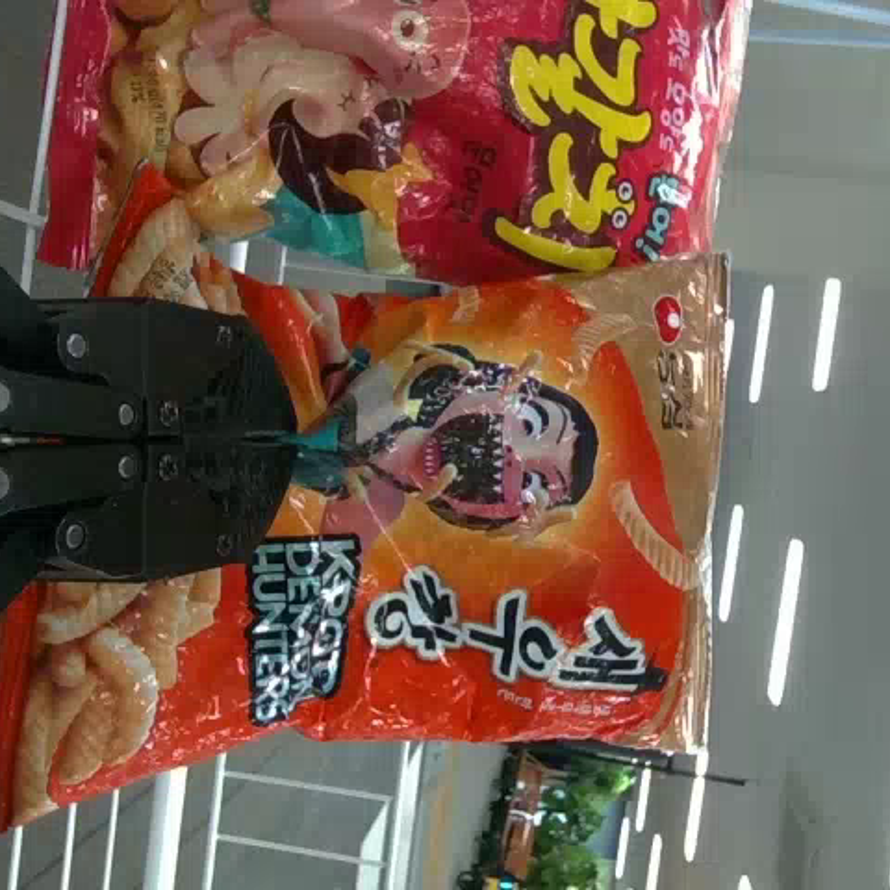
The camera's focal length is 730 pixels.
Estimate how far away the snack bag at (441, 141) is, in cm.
23.6
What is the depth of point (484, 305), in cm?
20.5
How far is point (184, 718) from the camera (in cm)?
18.7
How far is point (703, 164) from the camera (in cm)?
26.2
